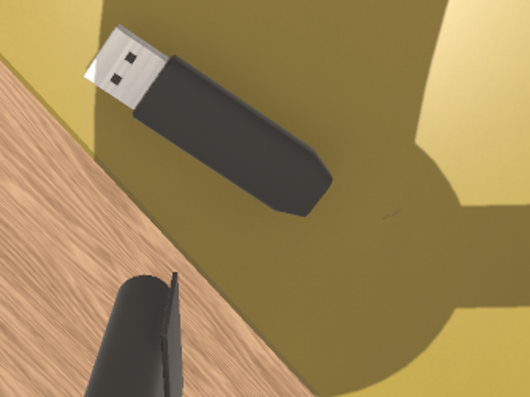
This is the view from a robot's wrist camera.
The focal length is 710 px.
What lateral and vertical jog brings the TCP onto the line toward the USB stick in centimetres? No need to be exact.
left 4 centimeters, up 3 centimeters
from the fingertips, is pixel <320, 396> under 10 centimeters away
yes
